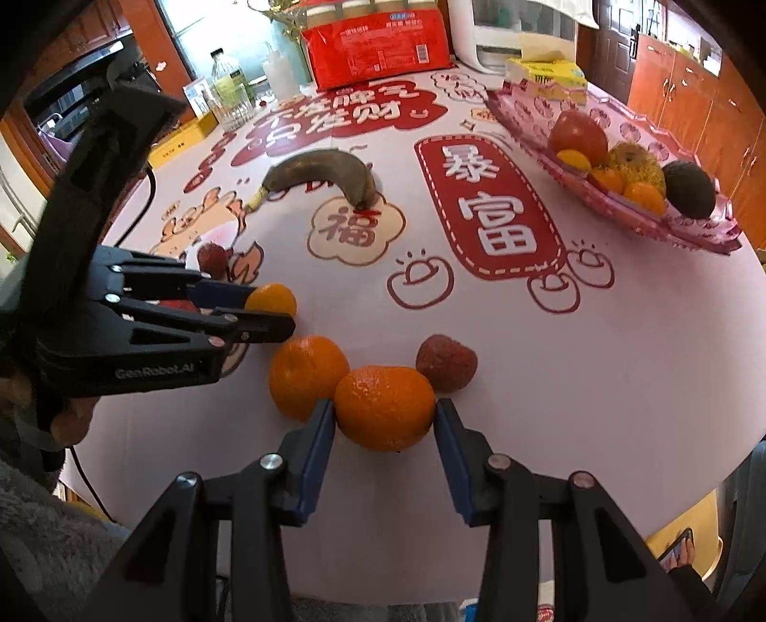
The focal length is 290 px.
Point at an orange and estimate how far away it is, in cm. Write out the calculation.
Position in the image: (384, 406)
Opposite edges: (335, 408), (434, 408)
Span in the image = 434 - 335 = 99 px
Real span ≈ 3.9 cm
Distance from the camera = focal length · real span / span in the image = 290 · 3.9 / 99 = 11.4 cm
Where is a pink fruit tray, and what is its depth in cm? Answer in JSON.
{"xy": [527, 115], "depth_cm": 21.6}
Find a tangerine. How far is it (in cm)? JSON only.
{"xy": [275, 296], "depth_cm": 17.3}
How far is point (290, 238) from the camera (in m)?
0.233
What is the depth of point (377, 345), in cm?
17.5
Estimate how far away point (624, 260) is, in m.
0.172
